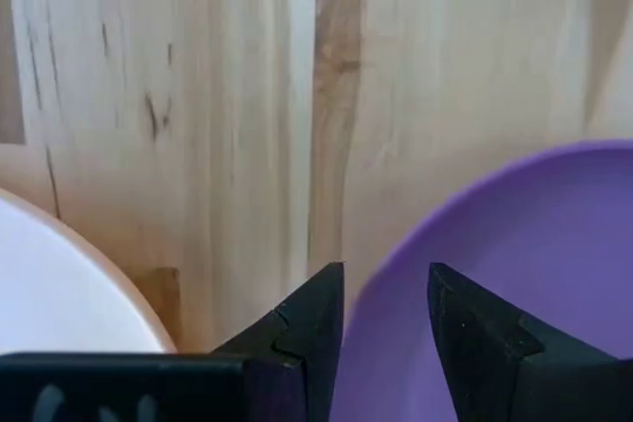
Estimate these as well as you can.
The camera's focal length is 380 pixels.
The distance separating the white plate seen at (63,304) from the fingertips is 106 millimeters.
